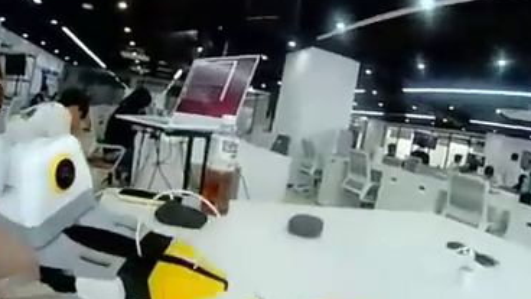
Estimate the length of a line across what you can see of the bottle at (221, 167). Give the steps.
Physical size ≈ 17.4 cm
Opposite edges: (215, 207), (228, 126)
Apparent size = √((228 - 215)² + (207 - 126)²) = 82 px
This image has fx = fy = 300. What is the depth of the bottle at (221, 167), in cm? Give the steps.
Distance from the camera = focal length · physical size / apparent size = 300 · 17.4 / 82 = 63.7 cm
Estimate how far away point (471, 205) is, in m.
2.209
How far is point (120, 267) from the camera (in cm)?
17.0
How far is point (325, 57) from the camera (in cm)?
493.5
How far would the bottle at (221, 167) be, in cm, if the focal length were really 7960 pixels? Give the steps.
Distance from the camera = focal length · physical size / apparent size = 7960 · 17.4 / 82 = 1689.1 cm
